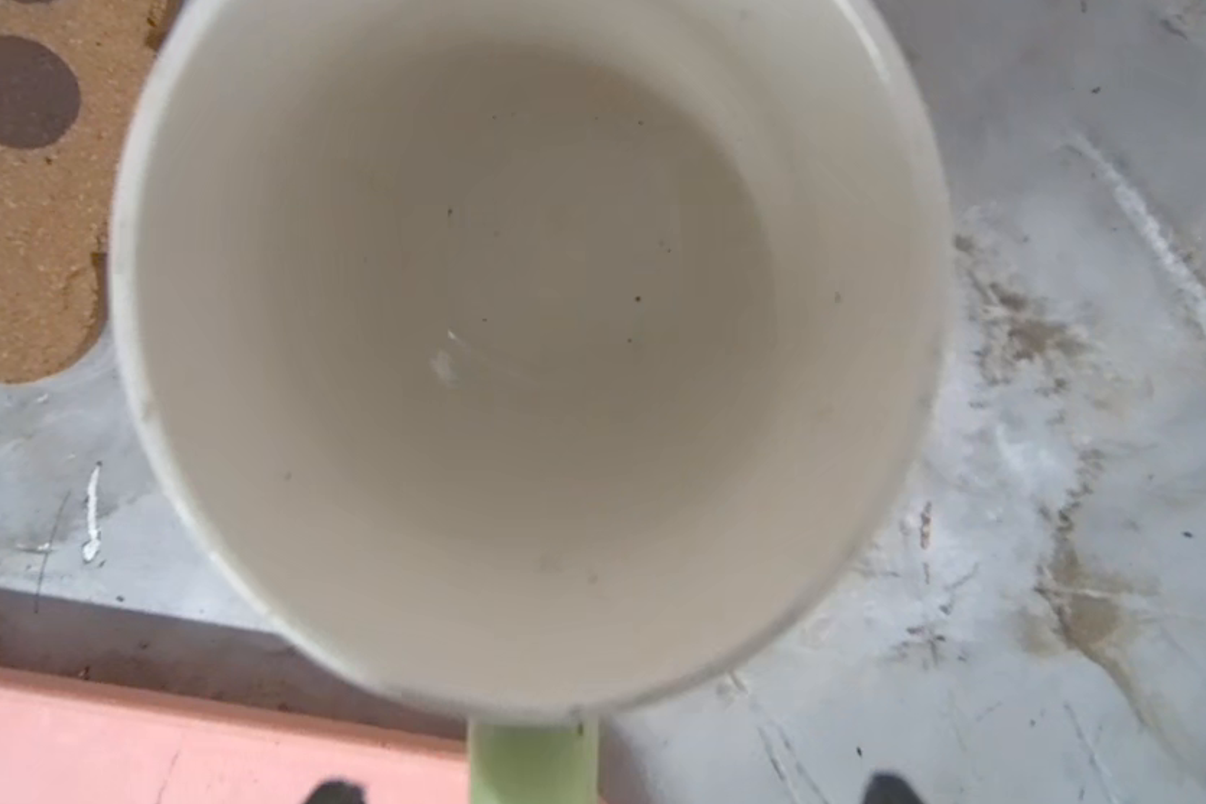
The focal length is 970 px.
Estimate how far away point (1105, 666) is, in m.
0.22
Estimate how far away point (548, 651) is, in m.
0.10
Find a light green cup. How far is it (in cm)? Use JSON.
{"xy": [529, 260], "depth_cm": 19.2}
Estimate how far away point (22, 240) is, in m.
0.19
